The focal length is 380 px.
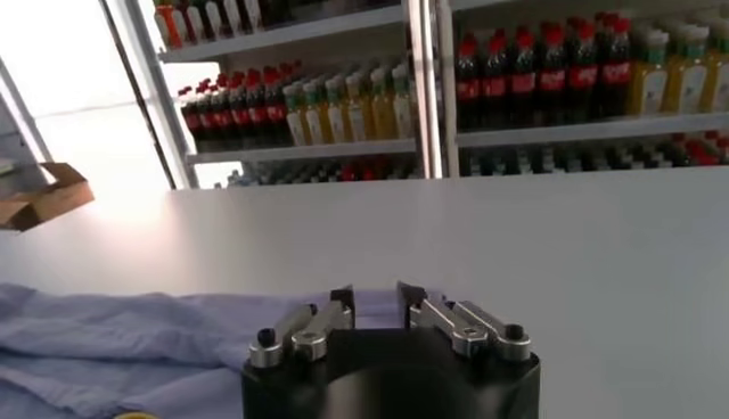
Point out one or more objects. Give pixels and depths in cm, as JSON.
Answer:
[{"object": "shirt", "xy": [125, 341], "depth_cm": 34.9}]

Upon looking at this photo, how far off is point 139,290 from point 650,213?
0.615 metres

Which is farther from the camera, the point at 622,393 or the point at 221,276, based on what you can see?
the point at 221,276

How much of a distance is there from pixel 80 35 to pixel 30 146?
3.559ft

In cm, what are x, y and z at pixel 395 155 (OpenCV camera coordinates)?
(9.6, -21.1, 135.6)

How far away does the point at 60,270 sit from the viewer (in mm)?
551

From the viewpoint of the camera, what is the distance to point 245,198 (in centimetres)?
68.4

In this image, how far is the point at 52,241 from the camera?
654mm

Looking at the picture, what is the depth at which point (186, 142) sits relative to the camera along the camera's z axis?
2186 mm

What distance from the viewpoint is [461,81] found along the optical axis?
1010 mm

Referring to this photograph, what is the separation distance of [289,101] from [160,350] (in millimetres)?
996

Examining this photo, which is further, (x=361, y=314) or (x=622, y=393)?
(x=361, y=314)

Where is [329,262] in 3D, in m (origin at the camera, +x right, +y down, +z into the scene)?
(-0.047, 0.057, 0.447)

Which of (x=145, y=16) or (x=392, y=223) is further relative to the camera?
(x=145, y=16)

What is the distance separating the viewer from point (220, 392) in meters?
0.283

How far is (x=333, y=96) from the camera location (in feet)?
3.792

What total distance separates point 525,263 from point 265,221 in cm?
37.7

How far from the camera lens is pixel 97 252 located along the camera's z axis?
58.8 cm
